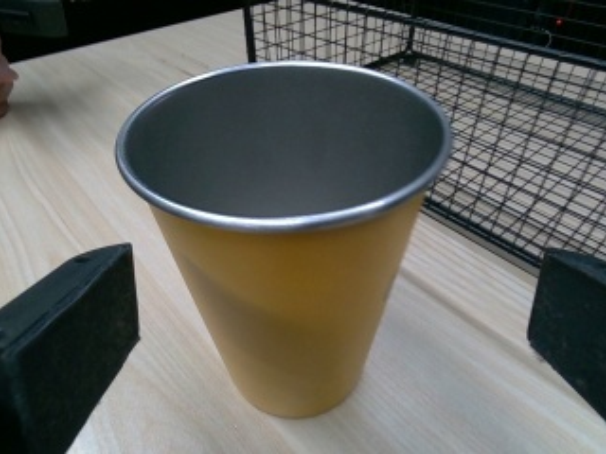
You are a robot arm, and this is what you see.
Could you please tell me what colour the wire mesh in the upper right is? The wire mesh is black.
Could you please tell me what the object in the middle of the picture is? It is a metal-rimmed cup.
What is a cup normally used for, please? Holding drinks
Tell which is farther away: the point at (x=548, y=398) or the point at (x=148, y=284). the point at (x=148, y=284)
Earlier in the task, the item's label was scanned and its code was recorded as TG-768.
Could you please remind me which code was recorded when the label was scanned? The recorded code was TG-768.
